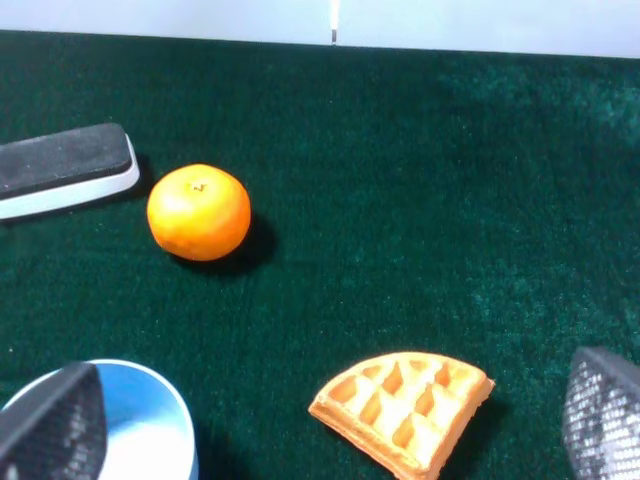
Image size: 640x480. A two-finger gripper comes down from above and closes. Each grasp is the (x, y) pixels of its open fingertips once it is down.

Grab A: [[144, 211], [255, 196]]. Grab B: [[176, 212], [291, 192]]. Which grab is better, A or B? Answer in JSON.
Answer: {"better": "A", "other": "finger_hits_object"}

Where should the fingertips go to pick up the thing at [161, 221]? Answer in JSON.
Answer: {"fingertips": [[140, 230], [260, 208]]}

